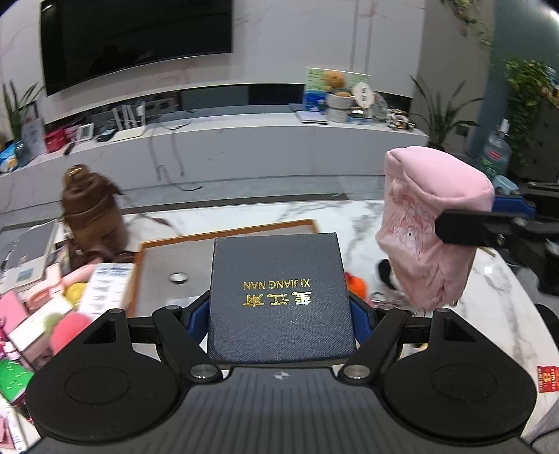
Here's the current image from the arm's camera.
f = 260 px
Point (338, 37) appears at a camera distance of 117.0 centimeters.
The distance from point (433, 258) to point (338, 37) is 155.6 centimeters.
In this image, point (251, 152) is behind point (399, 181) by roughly 116.5 centimeters.
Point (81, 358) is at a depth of 5.4 centimeters.
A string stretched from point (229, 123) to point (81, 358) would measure 138.5 centimeters.
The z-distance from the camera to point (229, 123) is 127.6 centimeters.
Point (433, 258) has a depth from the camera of 15.0 centimeters.
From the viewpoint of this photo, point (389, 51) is 123.1 centimeters away.
